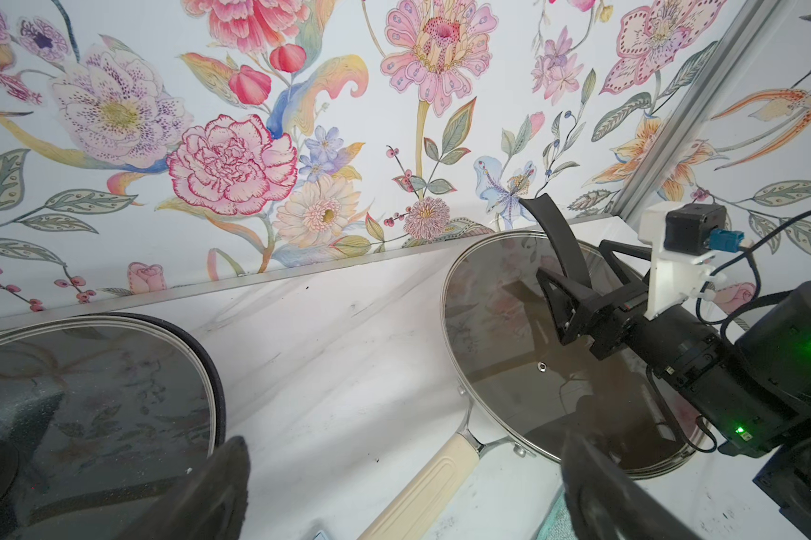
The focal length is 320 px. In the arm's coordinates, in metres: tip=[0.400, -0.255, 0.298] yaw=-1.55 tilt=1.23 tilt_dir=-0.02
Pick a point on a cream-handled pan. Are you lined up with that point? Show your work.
Cream-handled pan: at (419, 499)
Where the gripper would land if lowered straight down: (384, 534)
Error right in the picture ≈ 0.025 m
Error up in the picture ≈ 0.020 m
Picture right, in the arm's axes = (cos(yaw), sin(yaw)) = (cos(-1.55), sin(-1.55)) = (0.021, -1.000)
Picture up, in the arm's axes = (-sin(yaw), cos(yaw)) = (1.000, 0.021)
Move = error right × picture right + error up × picture up = 0.025 × (0.021, -1.000) + 0.020 × (1.000, 0.021) = (0.021, -0.025) m
Goal = tip + move = (0.400, -0.255) + (0.021, -0.025) = (0.421, -0.280) m
Distance to move = √(0.021² + (-0.025)²) = 0.033 m
Lined up (within 0.02 m)? 0.033 ≥ 0.02, so no
